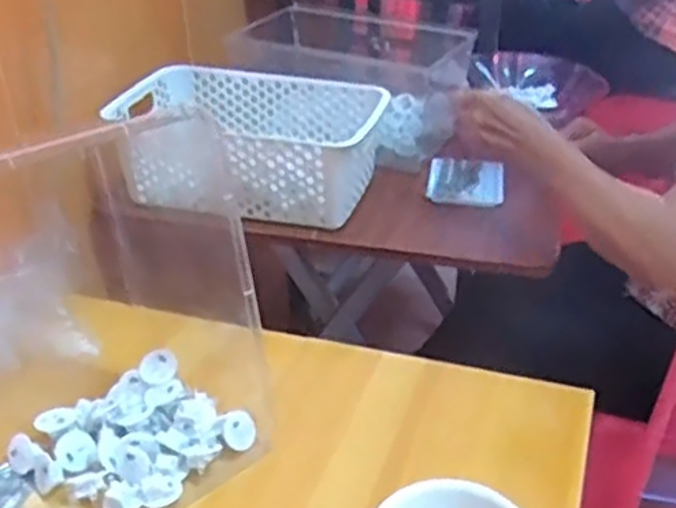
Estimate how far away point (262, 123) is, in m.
0.977
